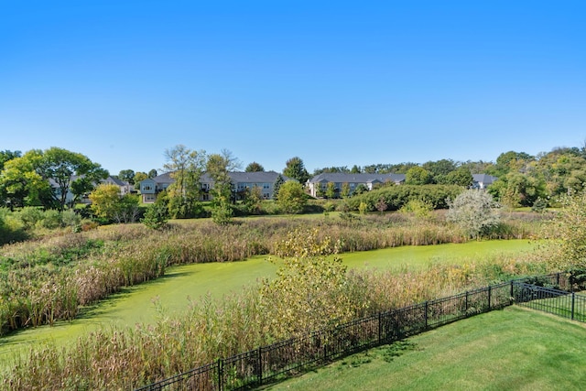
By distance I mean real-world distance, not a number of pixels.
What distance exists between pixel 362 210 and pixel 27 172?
39.6m

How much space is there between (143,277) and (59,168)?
130ft

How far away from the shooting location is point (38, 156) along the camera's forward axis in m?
42.7

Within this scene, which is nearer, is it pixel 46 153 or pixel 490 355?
pixel 490 355

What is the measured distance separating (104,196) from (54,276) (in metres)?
27.7

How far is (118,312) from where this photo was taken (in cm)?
1018

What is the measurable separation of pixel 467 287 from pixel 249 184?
62.3 m

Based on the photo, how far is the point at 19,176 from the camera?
39250mm

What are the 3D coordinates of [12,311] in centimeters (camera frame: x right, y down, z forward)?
(-753, 312, 915)

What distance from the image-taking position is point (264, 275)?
14.3m

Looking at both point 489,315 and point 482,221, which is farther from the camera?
point 482,221

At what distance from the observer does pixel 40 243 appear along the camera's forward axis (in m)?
17.1

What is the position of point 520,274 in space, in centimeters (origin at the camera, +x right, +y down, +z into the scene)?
(877, 303, 1314)

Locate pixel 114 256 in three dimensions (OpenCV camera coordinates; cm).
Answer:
(-745, 257, 1426)

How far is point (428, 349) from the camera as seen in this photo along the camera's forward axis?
7.80 metres

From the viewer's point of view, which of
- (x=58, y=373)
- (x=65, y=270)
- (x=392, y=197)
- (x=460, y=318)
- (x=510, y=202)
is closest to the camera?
(x=58, y=373)

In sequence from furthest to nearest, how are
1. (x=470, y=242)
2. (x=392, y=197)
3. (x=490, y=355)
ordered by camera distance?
1. (x=392, y=197)
2. (x=470, y=242)
3. (x=490, y=355)

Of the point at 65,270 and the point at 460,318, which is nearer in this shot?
the point at 460,318

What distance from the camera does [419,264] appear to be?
1534 centimetres

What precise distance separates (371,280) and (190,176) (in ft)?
127

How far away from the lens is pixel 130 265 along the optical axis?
13.6 meters

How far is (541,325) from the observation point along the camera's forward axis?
9.02 m

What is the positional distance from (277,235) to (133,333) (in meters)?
13.5
